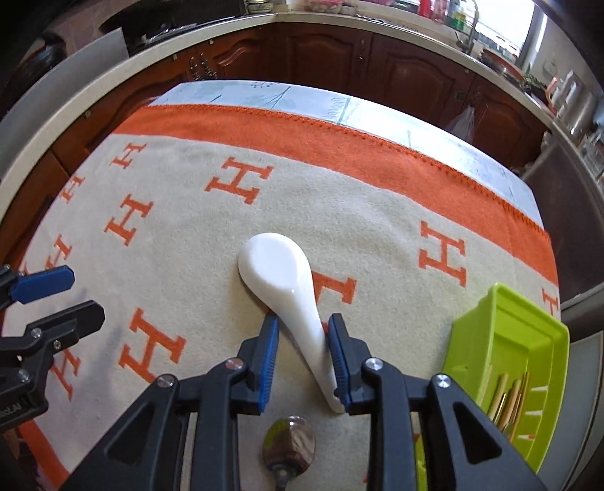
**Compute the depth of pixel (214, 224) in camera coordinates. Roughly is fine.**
approx. 159 millimetres

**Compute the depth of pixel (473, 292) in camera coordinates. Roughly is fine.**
approx. 143 millimetres

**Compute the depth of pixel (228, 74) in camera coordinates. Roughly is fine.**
approx. 497 millimetres

